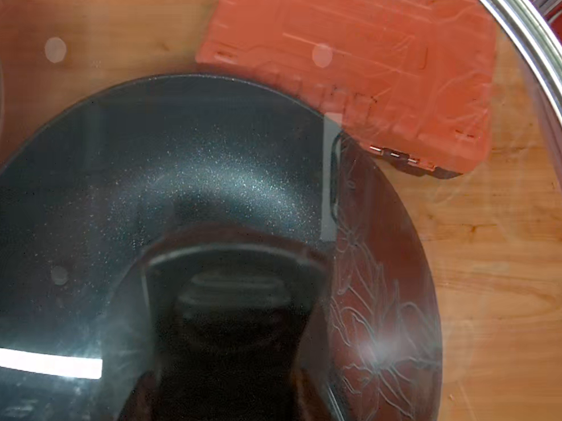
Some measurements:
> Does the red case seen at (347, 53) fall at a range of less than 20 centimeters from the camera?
Nope.
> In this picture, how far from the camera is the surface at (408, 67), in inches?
14.2
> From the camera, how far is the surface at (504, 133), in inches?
17.1
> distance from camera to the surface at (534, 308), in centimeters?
38.5
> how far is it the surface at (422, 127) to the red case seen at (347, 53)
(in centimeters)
9.0
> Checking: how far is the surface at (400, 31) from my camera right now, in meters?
0.370
